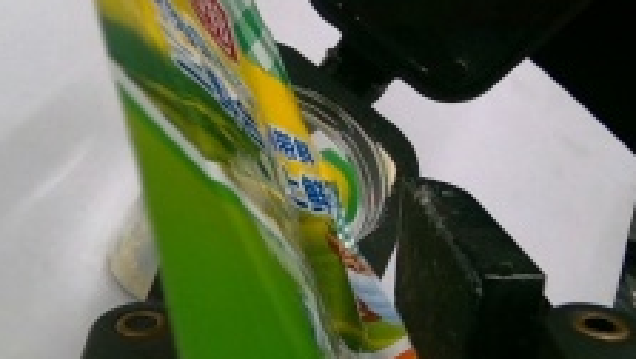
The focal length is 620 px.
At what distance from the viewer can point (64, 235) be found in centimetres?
22.3

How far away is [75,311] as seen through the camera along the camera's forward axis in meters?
0.213

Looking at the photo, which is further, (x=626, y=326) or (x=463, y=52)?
(x=463, y=52)

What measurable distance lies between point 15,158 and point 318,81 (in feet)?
0.390

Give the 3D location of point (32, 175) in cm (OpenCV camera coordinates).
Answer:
(-10.9, -0.2, 22.8)

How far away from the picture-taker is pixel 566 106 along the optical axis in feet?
1.399

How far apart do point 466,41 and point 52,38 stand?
0.170 metres

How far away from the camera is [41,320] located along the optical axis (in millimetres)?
206

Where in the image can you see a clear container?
(343, 169)

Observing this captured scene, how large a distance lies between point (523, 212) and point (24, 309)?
26.8cm

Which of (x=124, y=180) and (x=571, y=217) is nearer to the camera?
(x=124, y=180)

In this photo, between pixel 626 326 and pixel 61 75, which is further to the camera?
pixel 61 75

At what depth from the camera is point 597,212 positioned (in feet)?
1.288

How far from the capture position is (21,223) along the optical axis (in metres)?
0.217

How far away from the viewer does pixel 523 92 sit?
1.343ft

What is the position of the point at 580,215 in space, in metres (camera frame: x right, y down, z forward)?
(0.156, 0.022, 0.383)

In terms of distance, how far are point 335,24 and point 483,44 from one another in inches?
1.87

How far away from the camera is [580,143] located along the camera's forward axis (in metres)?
0.417
